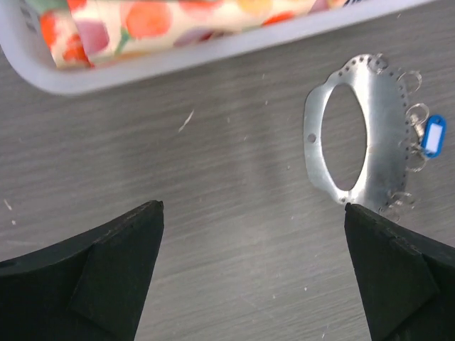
### If the camera pans right, does the blue tag seen at (431, 145) leave the frame earlier or later than whatever is at the centre right now?
later

### Reading the photo left to right like a line of English text, do you come to the blue tag seen at (431, 145) before or after the photo's centre?
after

